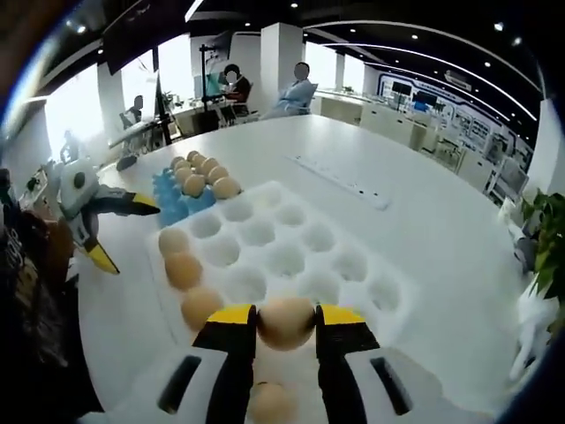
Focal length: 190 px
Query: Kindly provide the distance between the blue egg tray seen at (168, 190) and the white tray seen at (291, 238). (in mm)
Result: My estimate is 274 millimetres.
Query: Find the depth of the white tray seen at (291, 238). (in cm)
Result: About 23.2 centimetres from the camera.
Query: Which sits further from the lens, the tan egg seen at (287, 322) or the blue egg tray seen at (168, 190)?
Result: the blue egg tray
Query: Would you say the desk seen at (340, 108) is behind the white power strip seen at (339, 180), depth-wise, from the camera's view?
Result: yes
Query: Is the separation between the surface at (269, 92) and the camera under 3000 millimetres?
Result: no
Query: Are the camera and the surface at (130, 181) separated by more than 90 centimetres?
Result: no
